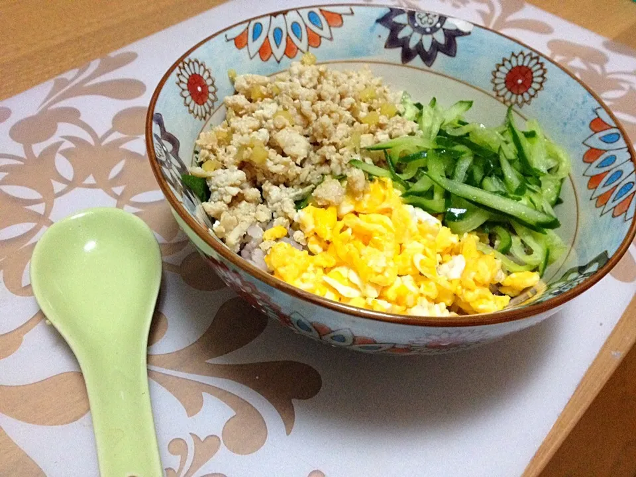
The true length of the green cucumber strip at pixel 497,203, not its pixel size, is 5 cm.
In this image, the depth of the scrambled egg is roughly 25 cm.
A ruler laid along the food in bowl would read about 14 cm.
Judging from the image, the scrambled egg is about 9 cm long.
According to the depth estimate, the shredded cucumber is 28 cm from the camera.
